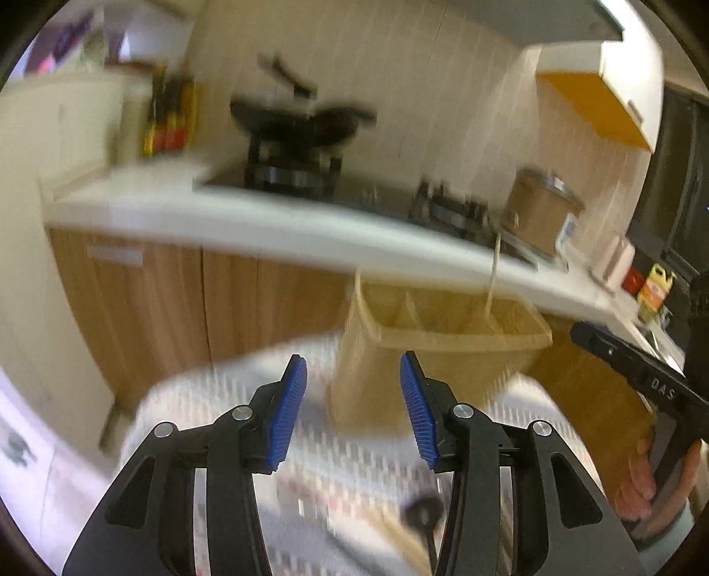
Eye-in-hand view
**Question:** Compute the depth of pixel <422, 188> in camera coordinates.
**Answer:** 64.3 centimetres

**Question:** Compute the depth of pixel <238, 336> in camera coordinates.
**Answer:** 45.6 centimetres

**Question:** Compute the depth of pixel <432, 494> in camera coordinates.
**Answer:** 20.3 centimetres

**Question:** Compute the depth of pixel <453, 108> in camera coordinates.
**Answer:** 73.7 centimetres

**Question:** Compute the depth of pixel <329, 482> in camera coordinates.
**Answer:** 19.9 centimetres

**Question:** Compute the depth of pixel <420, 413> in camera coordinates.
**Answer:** 8.2 centimetres

